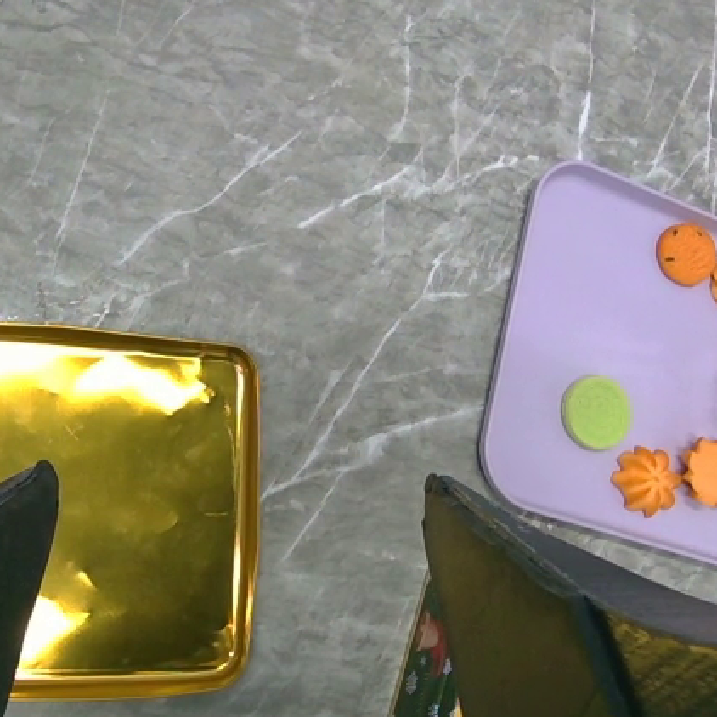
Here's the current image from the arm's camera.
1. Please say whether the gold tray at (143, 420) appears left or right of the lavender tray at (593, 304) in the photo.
left
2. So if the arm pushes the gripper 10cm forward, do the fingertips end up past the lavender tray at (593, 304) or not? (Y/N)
N
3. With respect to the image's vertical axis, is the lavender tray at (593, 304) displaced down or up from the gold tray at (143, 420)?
up
